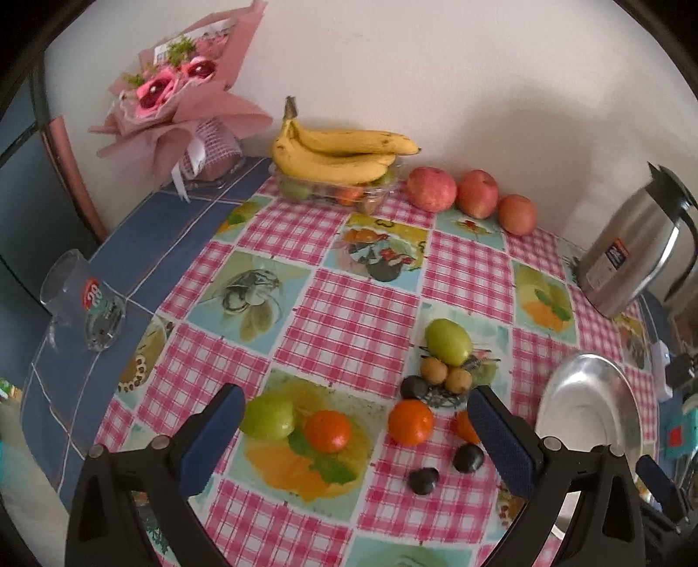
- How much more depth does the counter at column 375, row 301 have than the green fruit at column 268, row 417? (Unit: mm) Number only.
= 103
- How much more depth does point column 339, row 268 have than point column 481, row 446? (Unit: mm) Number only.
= 107
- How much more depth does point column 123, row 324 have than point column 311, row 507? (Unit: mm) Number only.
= 77
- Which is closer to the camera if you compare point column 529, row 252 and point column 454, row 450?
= point column 454, row 450
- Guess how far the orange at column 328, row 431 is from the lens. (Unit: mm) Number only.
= 191
